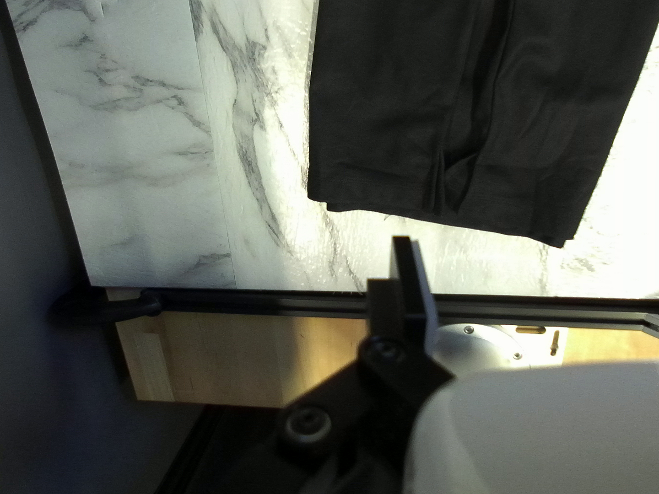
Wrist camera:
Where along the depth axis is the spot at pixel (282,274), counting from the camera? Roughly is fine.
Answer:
roughly 0.49 meters
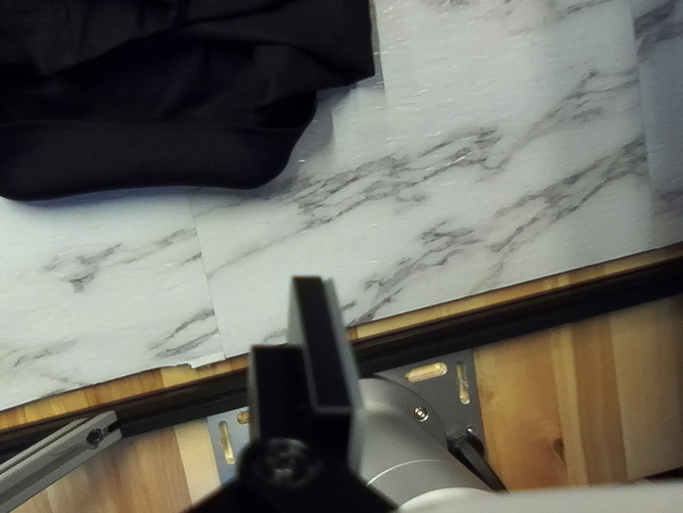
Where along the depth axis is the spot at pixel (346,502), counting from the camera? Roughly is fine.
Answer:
roughly 0.10 meters
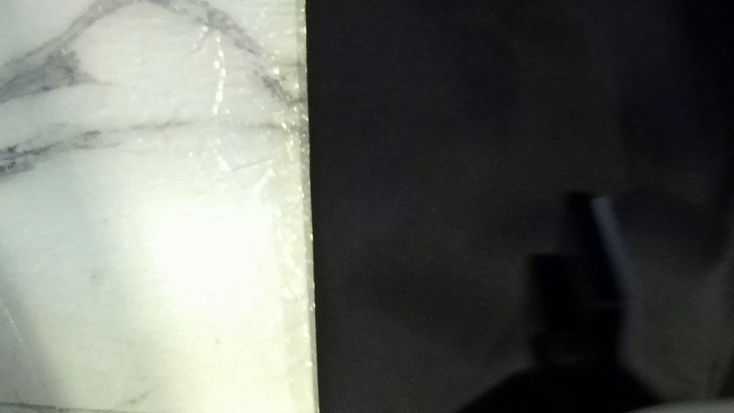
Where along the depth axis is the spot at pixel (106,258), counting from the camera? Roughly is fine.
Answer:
roughly 0.25 meters
